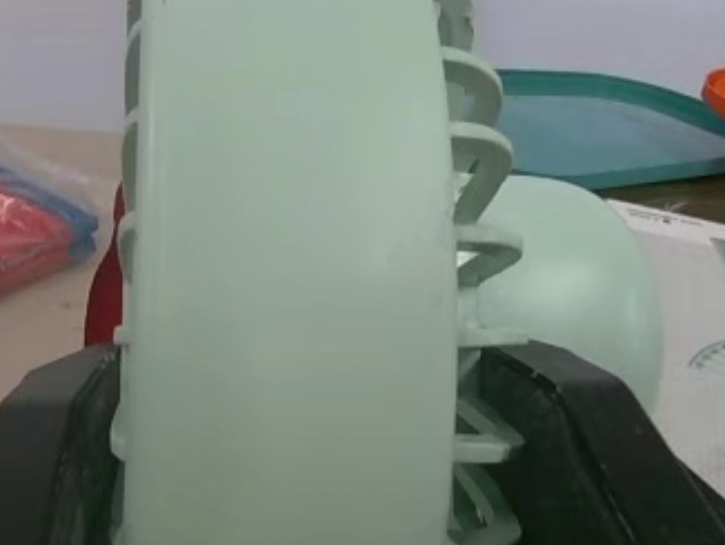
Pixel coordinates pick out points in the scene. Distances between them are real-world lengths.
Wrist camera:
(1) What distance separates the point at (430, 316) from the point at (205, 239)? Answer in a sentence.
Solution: As the crow flies, the point at (430, 316) to the point at (205, 239) is 18 millimetres.
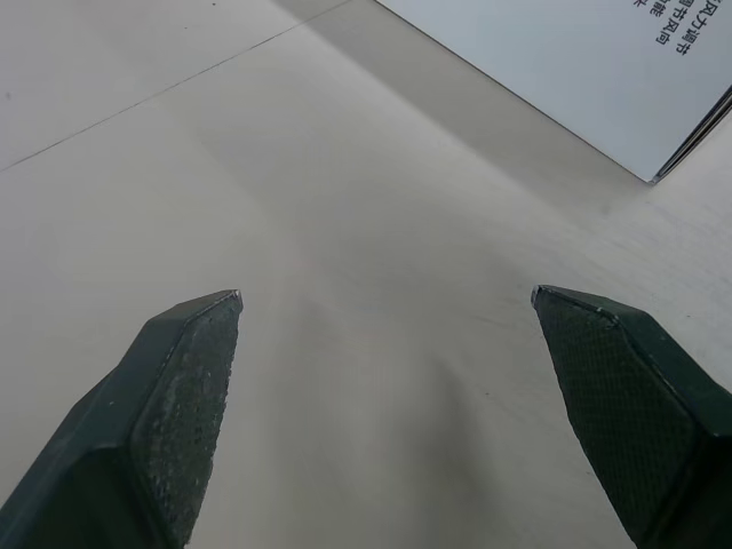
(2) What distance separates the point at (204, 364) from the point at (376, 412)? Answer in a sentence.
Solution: As the crow flies, the point at (204, 364) to the point at (376, 412) is 57 millimetres.
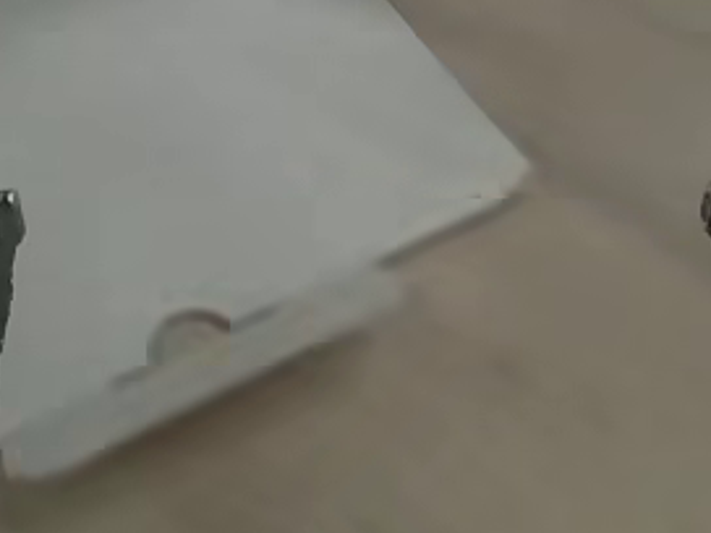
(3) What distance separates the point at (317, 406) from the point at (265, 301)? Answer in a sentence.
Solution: As the crow flies, the point at (317, 406) to the point at (265, 301) is 22 millimetres.
